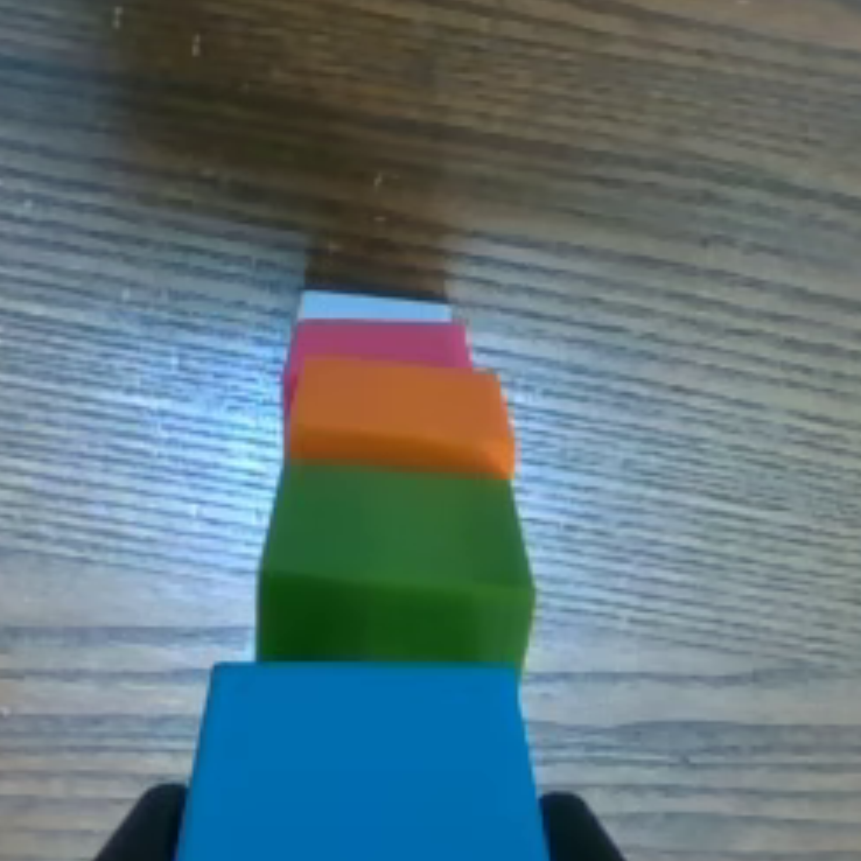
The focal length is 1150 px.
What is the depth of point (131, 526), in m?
0.219
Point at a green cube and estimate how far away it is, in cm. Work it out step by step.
Pixel: (397, 568)
Opposite edges: (265, 561), (528, 568)
Apparent size = sqrt((528 - 265)**2 + (568 - 561)**2) = 263 px
Actual size ~ 2.6 cm
Distance = focal length * actual size / apparent size = 1150 * 2.6 / 263 = 11.4 cm
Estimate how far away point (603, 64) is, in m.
0.184
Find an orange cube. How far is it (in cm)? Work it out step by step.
Pixel: (411, 418)
Opposite edges: (292, 407), (509, 425)
Apparent size = sqrt((509 - 292)**2 + (425 - 407)**2) = 218 px
Actual size ~ 2.5 cm
Distance = focal length * actual size / apparent size = 1150 * 2.5 / 218 = 13.2 cm
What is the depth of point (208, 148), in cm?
19.0
